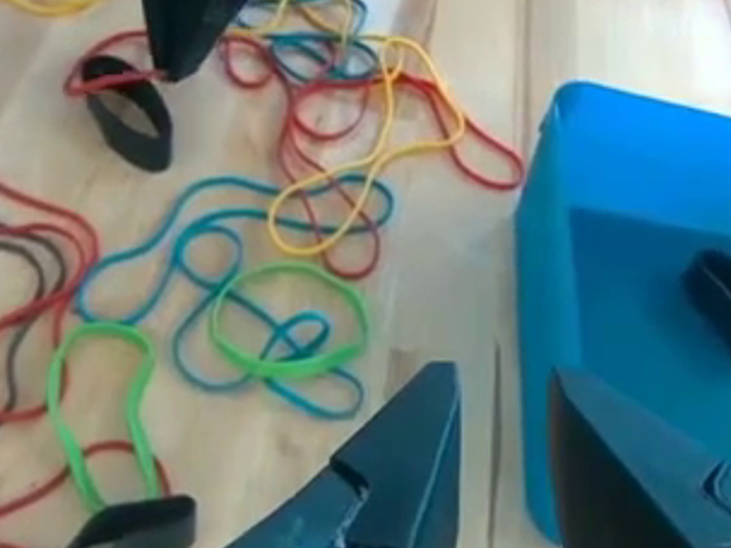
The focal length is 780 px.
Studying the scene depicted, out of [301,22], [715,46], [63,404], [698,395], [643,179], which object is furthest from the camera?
[715,46]

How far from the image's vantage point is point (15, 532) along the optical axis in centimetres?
25.3

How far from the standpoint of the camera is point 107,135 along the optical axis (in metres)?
0.340

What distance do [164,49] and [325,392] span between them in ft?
0.524

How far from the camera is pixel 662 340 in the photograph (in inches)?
13.38

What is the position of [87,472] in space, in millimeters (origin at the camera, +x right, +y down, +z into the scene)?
(-90, 65, 266)

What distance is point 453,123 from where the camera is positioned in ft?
1.281

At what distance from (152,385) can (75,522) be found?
0.052 meters

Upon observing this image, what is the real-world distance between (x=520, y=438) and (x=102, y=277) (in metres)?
0.171

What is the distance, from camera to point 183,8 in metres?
0.325

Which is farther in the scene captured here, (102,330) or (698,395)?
(698,395)

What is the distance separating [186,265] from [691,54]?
0.339 meters

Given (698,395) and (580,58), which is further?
(580,58)

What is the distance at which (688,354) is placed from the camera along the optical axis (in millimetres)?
337

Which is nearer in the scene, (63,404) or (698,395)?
(63,404)

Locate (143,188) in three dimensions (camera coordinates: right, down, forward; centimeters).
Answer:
(-9.0, -3.5, 33.4)

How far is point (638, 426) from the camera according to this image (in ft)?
0.266

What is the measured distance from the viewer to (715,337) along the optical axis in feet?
1.131

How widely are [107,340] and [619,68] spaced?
0.319m

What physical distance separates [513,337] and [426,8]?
0.211m

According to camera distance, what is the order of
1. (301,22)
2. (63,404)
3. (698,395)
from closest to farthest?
(63,404), (698,395), (301,22)

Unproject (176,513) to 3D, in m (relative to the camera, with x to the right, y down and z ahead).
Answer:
(-0.057, 0.073, 0.245)

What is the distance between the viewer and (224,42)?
390mm
